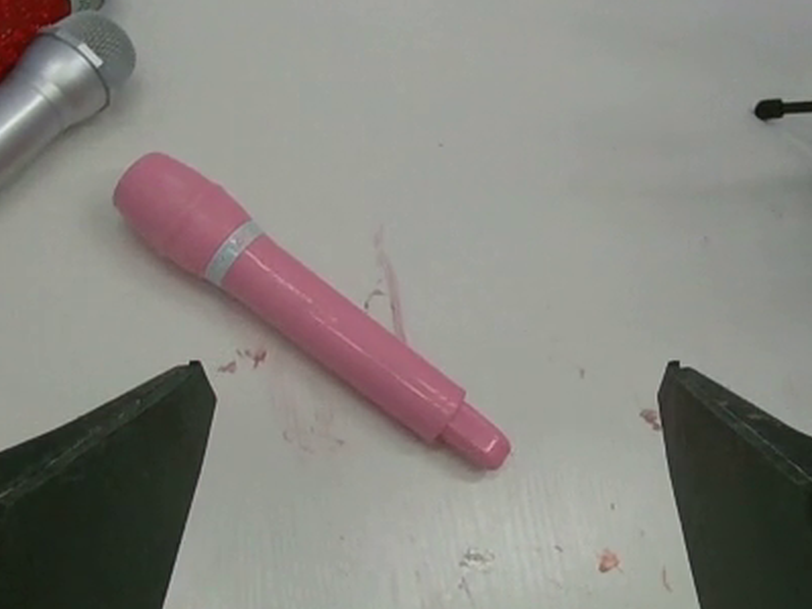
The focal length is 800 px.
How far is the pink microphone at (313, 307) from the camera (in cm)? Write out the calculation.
Physical size: about 23.3 cm
Edge pixels: (124, 174), (510, 446)
Apparent size = sqrt((510 - 124)^2 + (446 - 174)^2) = 472 px
Distance from the camera = focal length * physical size / apparent size = 800 * 23.3 / 472 = 39.5 cm
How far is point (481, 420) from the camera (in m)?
0.404
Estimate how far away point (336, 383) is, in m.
0.413
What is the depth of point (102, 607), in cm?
10.7
